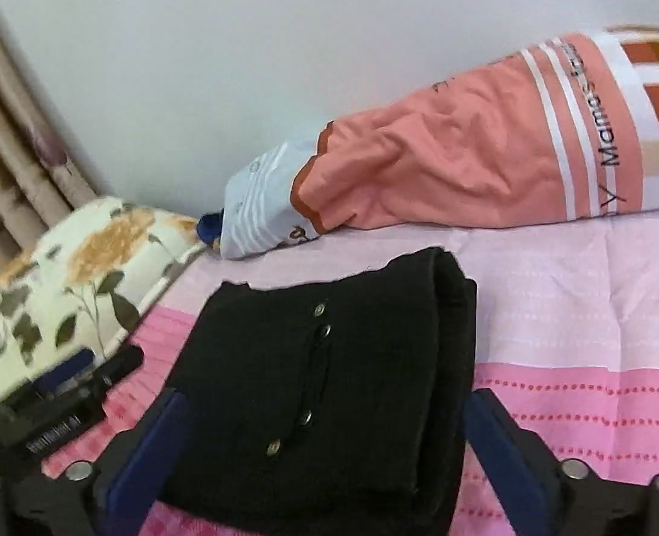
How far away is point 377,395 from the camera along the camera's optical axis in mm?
182

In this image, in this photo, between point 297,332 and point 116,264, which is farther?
point 116,264

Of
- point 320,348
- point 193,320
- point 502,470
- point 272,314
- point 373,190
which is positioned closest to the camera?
point 502,470

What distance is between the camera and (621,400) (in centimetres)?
14.9

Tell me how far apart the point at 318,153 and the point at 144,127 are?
444 millimetres

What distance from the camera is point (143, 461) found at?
0.246 ft

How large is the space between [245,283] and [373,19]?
343 mm

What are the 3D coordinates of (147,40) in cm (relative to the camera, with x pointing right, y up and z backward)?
(-31.0, 39.7, -49.4)

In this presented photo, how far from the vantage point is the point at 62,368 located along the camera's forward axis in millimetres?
227

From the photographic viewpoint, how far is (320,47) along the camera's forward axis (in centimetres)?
41.9

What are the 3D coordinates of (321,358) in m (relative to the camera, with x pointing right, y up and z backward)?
(-0.005, -0.057, -0.232)

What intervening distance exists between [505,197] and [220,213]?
1.313 feet

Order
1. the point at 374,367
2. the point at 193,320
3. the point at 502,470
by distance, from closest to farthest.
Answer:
the point at 502,470
the point at 374,367
the point at 193,320

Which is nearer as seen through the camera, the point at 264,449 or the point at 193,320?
the point at 264,449

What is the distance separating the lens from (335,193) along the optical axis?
39.0cm

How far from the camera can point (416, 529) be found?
133 millimetres

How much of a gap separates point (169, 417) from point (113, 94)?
77.1 centimetres

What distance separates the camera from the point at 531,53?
0.276 m

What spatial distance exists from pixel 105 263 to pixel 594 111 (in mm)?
621

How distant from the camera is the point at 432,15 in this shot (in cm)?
33.5

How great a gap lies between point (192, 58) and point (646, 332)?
0.648m

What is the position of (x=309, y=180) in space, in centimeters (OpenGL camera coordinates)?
(-2.1, 9.4, -39.2)

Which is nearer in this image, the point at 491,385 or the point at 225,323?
the point at 491,385
